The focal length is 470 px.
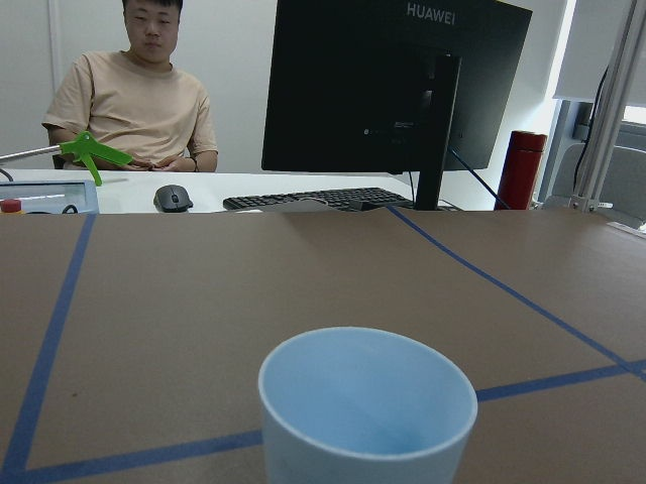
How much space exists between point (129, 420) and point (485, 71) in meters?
0.85

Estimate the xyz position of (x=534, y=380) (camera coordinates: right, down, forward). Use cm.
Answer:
(14.8, 9.9, 32.6)

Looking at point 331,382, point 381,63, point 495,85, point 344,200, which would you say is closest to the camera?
point 331,382

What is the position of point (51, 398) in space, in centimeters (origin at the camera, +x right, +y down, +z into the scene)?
(-15.3, 9.0, 26.3)

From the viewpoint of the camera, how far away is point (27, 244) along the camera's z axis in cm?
45.9

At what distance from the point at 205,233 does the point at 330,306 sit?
20.6 cm

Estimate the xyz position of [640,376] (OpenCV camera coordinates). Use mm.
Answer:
(236, 102, 345)

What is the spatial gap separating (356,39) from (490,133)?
39.2 centimetres

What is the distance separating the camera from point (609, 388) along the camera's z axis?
32.5 cm

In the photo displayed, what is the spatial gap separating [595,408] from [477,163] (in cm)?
74.6

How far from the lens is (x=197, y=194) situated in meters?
1.06

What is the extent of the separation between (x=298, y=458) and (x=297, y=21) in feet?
2.12

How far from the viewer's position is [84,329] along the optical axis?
33.0 centimetres

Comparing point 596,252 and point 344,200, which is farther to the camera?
point 344,200

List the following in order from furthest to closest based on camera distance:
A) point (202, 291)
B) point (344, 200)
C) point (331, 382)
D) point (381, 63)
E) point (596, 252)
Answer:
1. point (344, 200)
2. point (381, 63)
3. point (596, 252)
4. point (202, 291)
5. point (331, 382)

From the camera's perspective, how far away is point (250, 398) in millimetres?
279

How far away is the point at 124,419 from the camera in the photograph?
253 millimetres

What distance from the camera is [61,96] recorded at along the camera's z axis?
150.1cm

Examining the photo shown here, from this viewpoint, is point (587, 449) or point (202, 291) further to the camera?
point (202, 291)

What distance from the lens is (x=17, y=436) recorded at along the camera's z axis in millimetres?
235

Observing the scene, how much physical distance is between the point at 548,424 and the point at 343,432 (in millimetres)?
150

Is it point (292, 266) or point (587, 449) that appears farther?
point (292, 266)

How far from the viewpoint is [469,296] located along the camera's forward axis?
445mm
